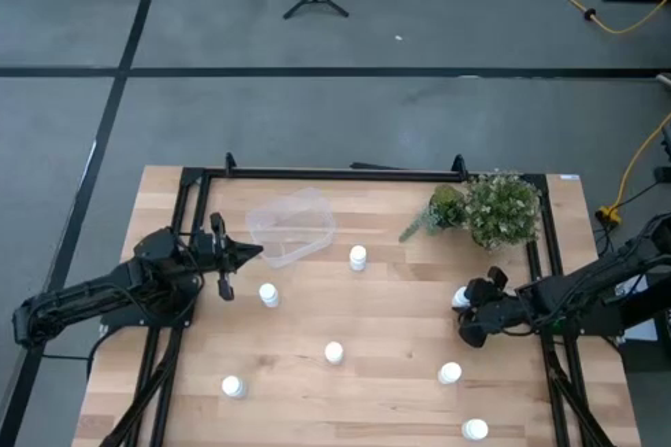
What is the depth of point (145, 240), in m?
0.813
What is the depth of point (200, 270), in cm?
88.8
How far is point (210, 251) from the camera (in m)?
0.833
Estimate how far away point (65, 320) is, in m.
0.887
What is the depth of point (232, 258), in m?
0.886
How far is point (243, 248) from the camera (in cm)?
91.1
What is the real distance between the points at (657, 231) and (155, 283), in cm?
93.0
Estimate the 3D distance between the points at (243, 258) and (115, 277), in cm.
24.9
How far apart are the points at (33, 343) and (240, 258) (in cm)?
44.8
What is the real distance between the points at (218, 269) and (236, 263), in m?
0.039
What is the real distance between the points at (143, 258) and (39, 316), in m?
0.232
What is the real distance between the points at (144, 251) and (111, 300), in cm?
19.0
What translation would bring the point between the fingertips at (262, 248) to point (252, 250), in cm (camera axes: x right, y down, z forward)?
-1.8, 0.3, -1.1
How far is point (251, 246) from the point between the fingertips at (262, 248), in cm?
2.3
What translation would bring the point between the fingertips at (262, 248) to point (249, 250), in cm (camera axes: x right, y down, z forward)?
-2.6, 0.3, 0.0
